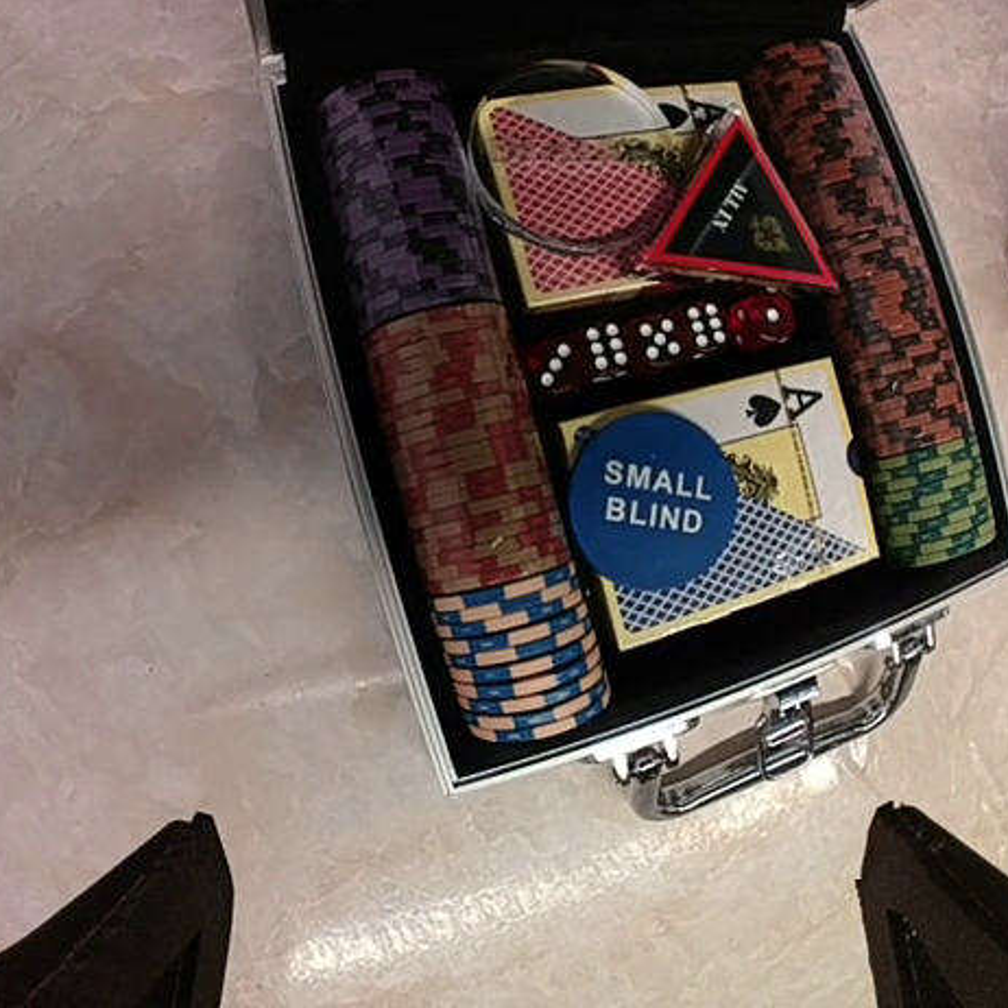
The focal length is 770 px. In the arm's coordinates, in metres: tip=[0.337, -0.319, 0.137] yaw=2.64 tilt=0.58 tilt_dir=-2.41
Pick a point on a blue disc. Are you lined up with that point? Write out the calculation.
Blue disc: pixel (653, 494)
Going straight down, the gripper lands at: (459, 721)
Offset right in the picture ≈ 0.054 m
Offset up in the picture ≈ 0.057 m
Picture right, in the arm's axes = (cos(yaw), sin(yaw)) = (cos(2.64), sin(2.64)) = (-0.877, 0.481)
Picture up, in the arm's axes = (-sin(yaw), cos(yaw)) = (-0.481, -0.877)
Move = offset right × picture right + offset up × picture up = 0.054 × (-0.877, 0.481) + 0.057 × (-0.481, -0.877) = (-0.075, -0.024) m
Goal = tip + move = (0.337, -0.319) + (-0.075, -0.024) = (0.262, -0.343) m
Length of the move = √((-0.075)² + (-0.024)²) = 0.079 m
Lined up (within 0.02 m)? 0.079 ≥ 0.02, so no
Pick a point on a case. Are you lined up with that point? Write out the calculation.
Case: pixel (668, 25)
Going straight down, the gripper lands at: (459, 721)
Offset right in the picture ≈ 0.065 m
Offset up in the picture ≈ 0.201 m
Picture right, in the arm's axes = (cos(yaw), sin(yaw)) = (cos(2.64), sin(2.64)) = (-0.877, 0.481)
Picture up, in the arm's axes = (-sin(yaw), cos(yaw)) = (-0.481, -0.877)
Move = offset right × picture right + offset up × picture up = 0.065 × (-0.877, 0.481) + 0.201 × (-0.481, -0.877) = (-0.154, -0.145) m
Goal = tip + move = (0.337, -0.319) + (-0.154, -0.145) = (0.183, -0.464) m
Length of the move = √((-0.154)² + (-0.145)²) = 0.212 m
Lined up (within 0.02 m)? 0.212 ≥ 0.02, so no
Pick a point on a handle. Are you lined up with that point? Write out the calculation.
Handle: pixel (795, 729)
Going straight down, the gripper lands at: (459, 721)
Offset right in the picture ≈ 0.105 m
Offset up in the picture ≈ -0.017 m
Picture right, in the arm's axes = (cos(yaw), sin(yaw)) = (cos(2.64), sin(2.64)) = (-0.877, 0.481)
Picture up, in the arm's axes = (-sin(yaw), cos(yaw)) = (-0.481, -0.877)
Move = offset right × picture right + offset up × picture up = 0.105 × (-0.877, 0.481) + (-0.017) × (-0.481, -0.877) = (-0.084, 0.065) m
Goal = tip + move = (0.337, -0.319) + (-0.084, 0.065) = (0.253, -0.254) m
Length of the move = √((-0.084)² + 0.065²) = 0.106 m
Lined up (within 0.02 m)? 0.106 ≥ 0.02, so no
